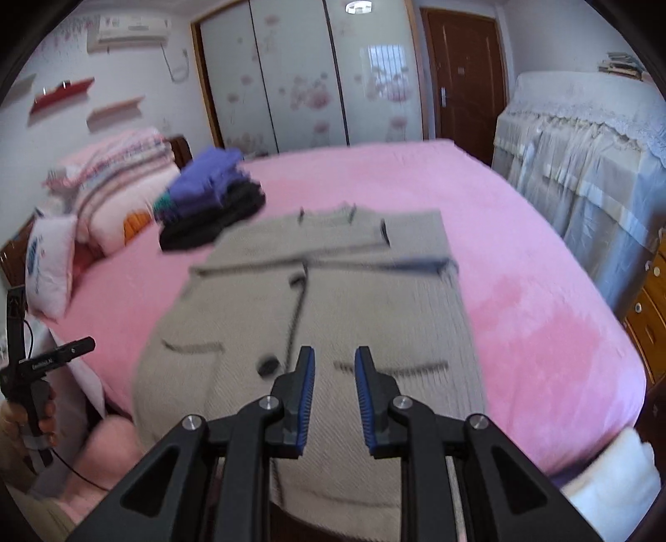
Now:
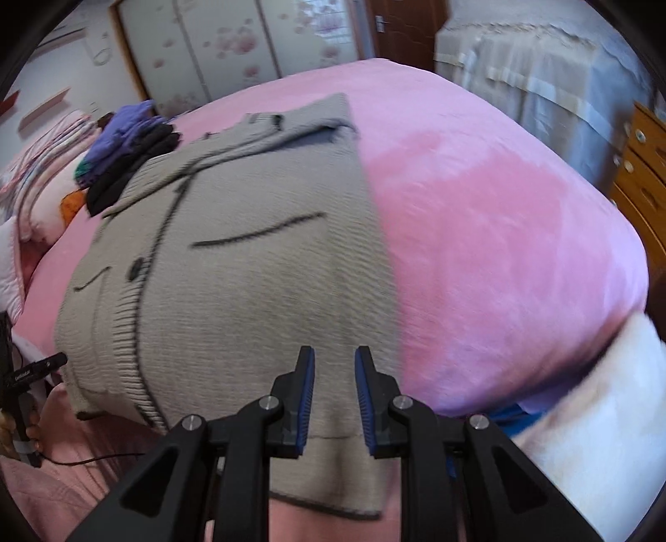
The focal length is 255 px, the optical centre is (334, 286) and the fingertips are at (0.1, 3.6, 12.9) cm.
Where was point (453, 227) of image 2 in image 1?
[523, 382]
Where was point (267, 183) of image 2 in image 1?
[393, 315]
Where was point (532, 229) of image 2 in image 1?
[569, 382]
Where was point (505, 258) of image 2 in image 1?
[549, 403]
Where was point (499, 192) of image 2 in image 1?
[555, 351]
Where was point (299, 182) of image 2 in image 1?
[421, 322]
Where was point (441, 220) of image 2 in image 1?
[517, 376]
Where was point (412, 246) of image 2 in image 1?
[499, 396]
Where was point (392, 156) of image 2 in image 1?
[487, 306]
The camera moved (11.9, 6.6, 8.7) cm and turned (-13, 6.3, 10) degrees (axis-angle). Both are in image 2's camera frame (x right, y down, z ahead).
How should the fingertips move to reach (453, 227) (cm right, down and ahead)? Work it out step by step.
Match in image 1: (523, 382)
Lens distortion: too large to triangulate
Estimated depth: about 18.3 cm
Right of the camera: about 9.4 cm
Down from the camera: about -4.7 cm
Offset = (right, down, depth) - fingertips = (9.4, -4.7, 18.3) - (0.1, 3.6, 12.9) = (9.3, -8.3, 5.4) cm
Is that point where the fingertips would close? no
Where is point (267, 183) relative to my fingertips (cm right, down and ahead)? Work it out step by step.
Match in image 1: (393, 315)
Lens distortion: too large to triangulate
Estimated depth: about 26.5 cm
Right of the camera: about -7.6 cm
Down from the camera: about -11.6 cm
Offset = (right, down, depth) - fingertips = (-7.6, -11.6, 26.5) - (0.1, 3.6, 12.9) = (-7.7, -15.2, 13.6) cm
Is that point where the fingertips would close? no
